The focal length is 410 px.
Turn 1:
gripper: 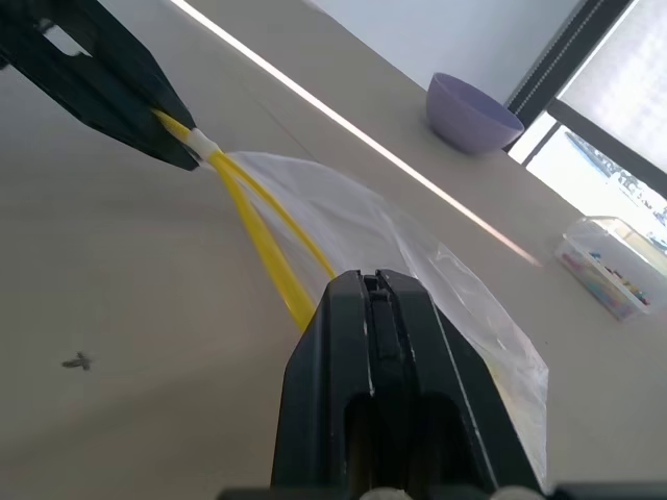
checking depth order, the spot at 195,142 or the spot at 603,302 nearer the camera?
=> spot at 195,142
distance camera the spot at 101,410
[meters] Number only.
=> 0.136
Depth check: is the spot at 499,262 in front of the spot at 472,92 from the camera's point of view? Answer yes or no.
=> yes
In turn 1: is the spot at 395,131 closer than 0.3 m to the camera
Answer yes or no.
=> no
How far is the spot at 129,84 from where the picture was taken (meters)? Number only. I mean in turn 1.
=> 0.161
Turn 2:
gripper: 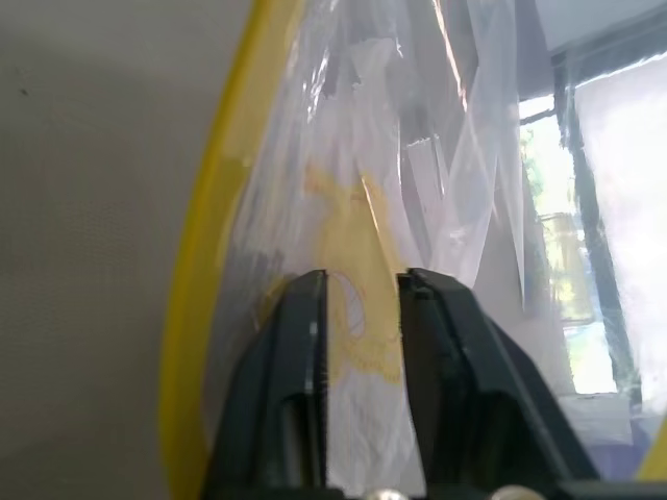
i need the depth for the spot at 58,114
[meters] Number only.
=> 0.078
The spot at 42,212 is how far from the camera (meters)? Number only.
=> 0.074
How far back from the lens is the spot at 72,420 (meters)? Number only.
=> 0.071
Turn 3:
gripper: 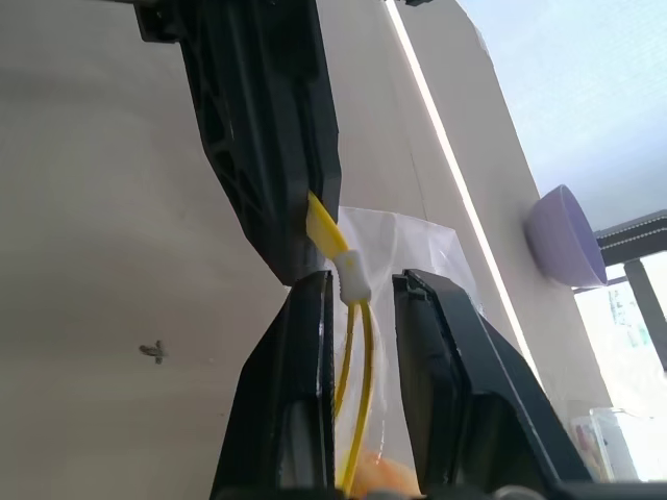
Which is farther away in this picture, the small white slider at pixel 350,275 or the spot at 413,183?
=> spot at 413,183
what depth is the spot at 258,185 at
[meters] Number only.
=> 0.093
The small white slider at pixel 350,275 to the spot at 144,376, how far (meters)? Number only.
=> 0.083
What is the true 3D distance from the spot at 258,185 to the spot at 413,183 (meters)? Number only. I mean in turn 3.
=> 0.252
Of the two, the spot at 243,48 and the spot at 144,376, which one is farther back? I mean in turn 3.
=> spot at 144,376
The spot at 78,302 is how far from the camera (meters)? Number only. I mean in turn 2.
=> 0.076
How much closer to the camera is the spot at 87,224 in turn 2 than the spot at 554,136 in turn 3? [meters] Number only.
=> 0.748
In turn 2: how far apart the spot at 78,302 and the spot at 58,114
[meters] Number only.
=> 0.036
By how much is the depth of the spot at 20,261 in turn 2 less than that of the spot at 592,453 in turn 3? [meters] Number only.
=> 0.321
